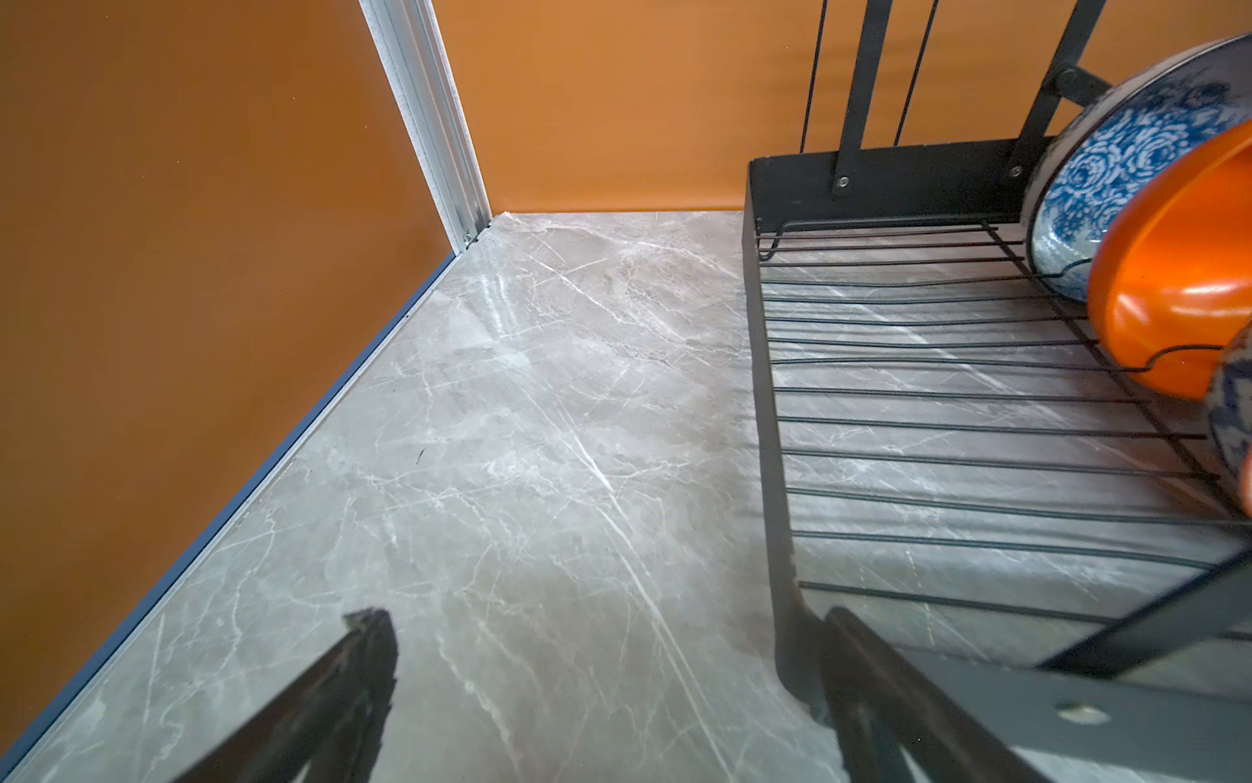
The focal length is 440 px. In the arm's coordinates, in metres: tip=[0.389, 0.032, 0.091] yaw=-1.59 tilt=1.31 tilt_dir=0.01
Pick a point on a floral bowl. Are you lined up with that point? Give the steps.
Floral bowl: pixel (1117, 170)
Going straight down, the gripper lands at: (630, 734)
Gap right in the image ≈ 0.241 m
Gap up in the image ≈ 0.177 m
Image right, in the arm's axes = (cos(yaw), sin(yaw)) = (cos(-1.59), sin(-1.59)) = (-0.019, -1.000)
Image up, in the arm's axes = (-sin(yaw), cos(yaw)) = (1.000, -0.019)
Move = gap right * image right + gap up * image up = 0.241 * (-0.019, -1.000) + 0.177 * (1.000, -0.019) = (0.172, -0.244) m
New position = tip + move = (0.389, 0.032) + (0.172, -0.244) = (0.561, -0.212) m
Length of the move = sqrt(0.172^2 + (-0.244)^2) = 0.299 m
Lined up (within 0.02 m)? 0.299 >= 0.02, so no
